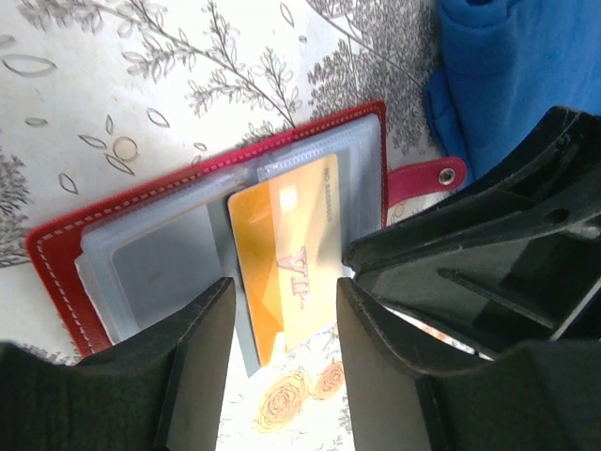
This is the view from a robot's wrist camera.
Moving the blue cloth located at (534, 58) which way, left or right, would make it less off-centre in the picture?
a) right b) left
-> b
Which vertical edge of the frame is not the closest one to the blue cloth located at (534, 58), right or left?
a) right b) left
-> b
